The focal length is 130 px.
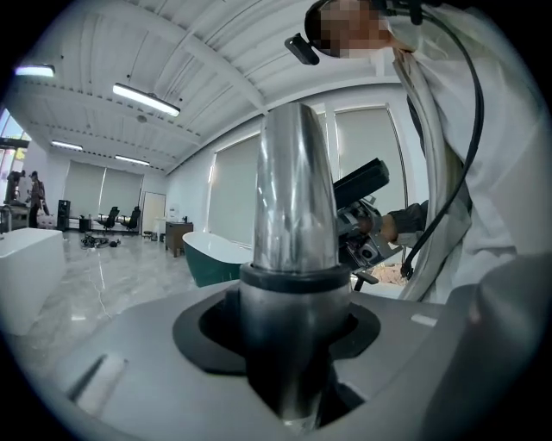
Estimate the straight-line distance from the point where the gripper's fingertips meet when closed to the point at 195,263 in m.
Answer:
1.722

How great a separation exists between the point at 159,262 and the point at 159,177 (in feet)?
13.311

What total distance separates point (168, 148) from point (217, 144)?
192.9 centimetres

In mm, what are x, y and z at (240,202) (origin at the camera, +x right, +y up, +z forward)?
(-642, 286, 2303)

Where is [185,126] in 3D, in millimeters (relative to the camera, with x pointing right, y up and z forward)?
(-2027, 2074, 2199)

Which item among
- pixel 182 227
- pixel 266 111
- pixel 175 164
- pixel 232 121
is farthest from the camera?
pixel 175 164

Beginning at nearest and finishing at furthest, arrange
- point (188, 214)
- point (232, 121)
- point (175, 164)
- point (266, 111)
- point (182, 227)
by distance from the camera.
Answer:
point (266, 111), point (232, 121), point (182, 227), point (188, 214), point (175, 164)

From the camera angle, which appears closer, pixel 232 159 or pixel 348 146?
pixel 348 146

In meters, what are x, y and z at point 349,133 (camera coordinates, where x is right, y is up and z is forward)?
(0.959, 1.102, 1.383)

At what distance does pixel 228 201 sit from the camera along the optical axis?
8.075 feet

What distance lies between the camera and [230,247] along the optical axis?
1843 mm

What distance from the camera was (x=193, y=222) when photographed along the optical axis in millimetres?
2924

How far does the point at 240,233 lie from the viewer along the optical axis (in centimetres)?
225.3

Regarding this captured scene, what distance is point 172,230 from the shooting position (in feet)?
8.284

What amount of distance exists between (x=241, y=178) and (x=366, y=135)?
2.106 m

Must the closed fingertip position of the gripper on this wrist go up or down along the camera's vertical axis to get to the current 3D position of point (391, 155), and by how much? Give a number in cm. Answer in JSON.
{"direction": "up", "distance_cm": 78.9}

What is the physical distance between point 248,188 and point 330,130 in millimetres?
1551

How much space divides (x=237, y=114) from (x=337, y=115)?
5.901ft

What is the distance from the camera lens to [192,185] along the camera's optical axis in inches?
125.17

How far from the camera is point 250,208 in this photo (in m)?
2.166

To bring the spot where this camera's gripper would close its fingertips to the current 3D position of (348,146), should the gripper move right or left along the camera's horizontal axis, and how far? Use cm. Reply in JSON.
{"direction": "right", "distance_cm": 91.1}

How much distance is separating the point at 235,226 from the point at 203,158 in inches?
87.63

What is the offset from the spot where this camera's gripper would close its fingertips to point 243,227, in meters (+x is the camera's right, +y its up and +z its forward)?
(-0.563, -0.107, 2.108)

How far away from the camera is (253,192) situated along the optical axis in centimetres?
216.4

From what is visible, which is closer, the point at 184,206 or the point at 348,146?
the point at 348,146

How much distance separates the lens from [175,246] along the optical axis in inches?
97.71

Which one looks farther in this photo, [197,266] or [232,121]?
[232,121]
